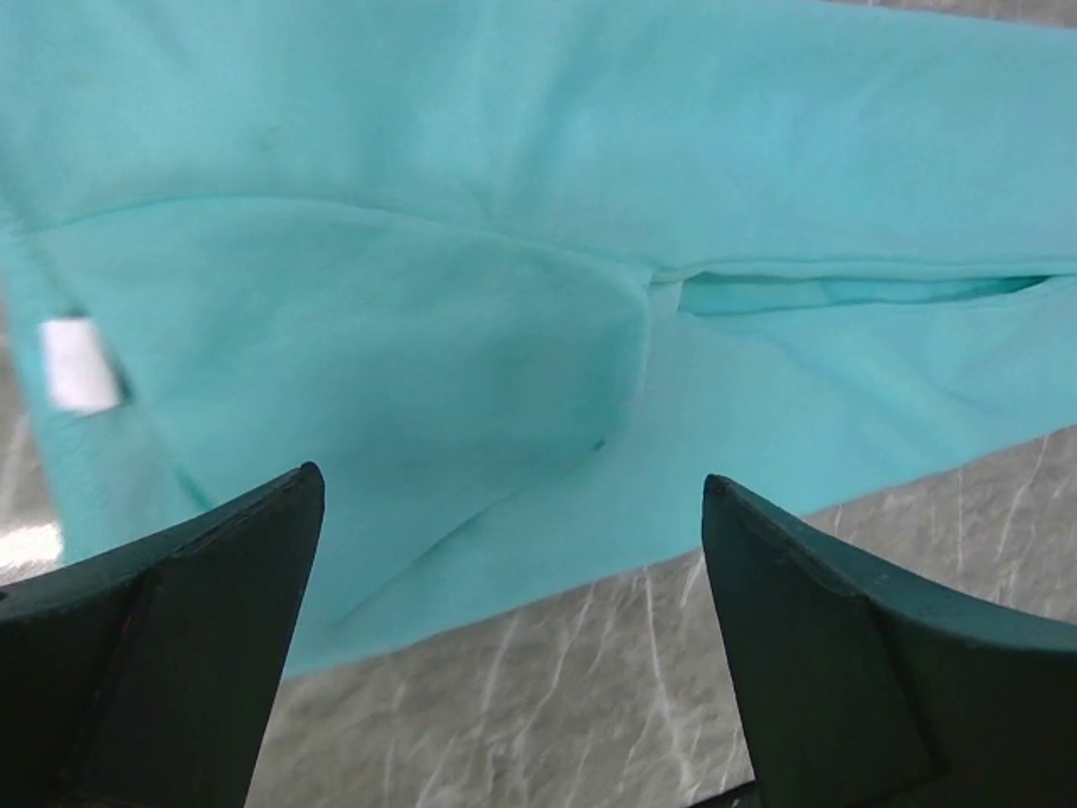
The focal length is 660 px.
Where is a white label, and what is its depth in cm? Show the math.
Pixel: (78, 361)
Opposite edges: (71, 319), (87, 415)
Apparent size = √((87 − 71)² + (415 − 319)²) = 97 px
Real size ≈ 2.9 cm
Depth = focal length × real size / apparent size = 660 × 2.9 / 97 = 19.7 cm
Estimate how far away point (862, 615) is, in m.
0.076
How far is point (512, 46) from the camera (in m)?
0.233
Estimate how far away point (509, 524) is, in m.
0.256
